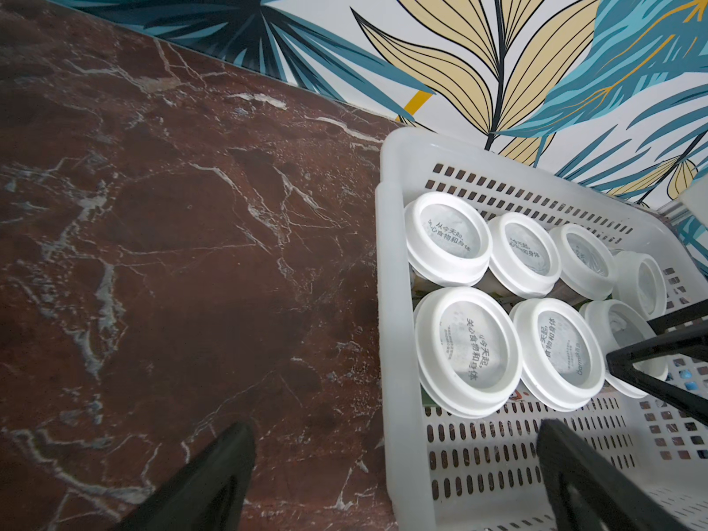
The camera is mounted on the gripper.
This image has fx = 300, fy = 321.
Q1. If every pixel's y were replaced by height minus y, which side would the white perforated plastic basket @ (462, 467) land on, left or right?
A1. right

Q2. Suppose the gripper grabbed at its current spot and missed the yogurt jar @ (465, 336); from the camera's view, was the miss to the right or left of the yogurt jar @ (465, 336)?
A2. left

